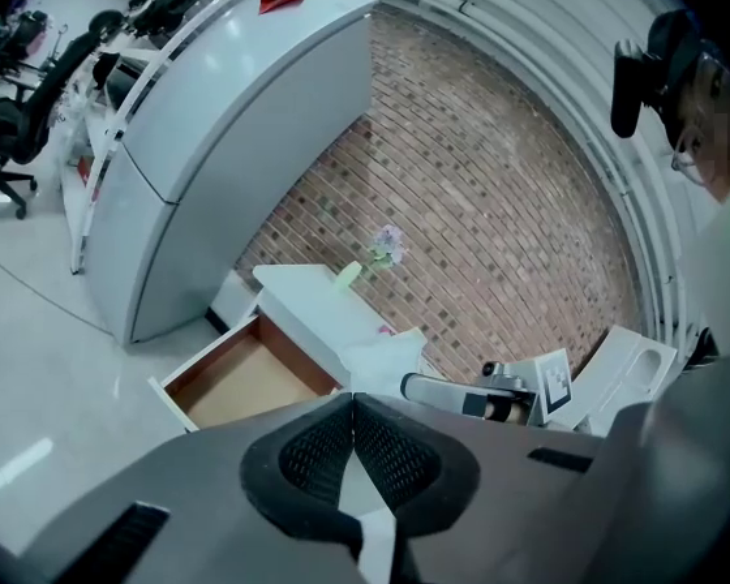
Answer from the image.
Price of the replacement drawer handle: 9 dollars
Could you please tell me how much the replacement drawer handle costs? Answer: 9 dollars
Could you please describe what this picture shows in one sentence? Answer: A gripper's wide-angle camera looks over a small white cabinet with its drawer pulled out, with a flower in a vase, a brick-patterned surface, a curved grey partition and part of a person's face at the right.
what is distance of point [320, 121] to the camera
Use metres. A rough figure will do. Digits only. Answer: 0.66
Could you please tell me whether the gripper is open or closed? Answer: Closed, with the fingertips touching
Give me the depth of point [385, 260]. Use metres. A rough figure will do. Digits only. Answer: 0.79
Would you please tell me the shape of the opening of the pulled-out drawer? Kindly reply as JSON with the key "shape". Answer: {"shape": "rectangular"}
Depth to the drawer @ [240, 376], please. Use metres. A rough figure will do. Digits only. Answer: 0.46
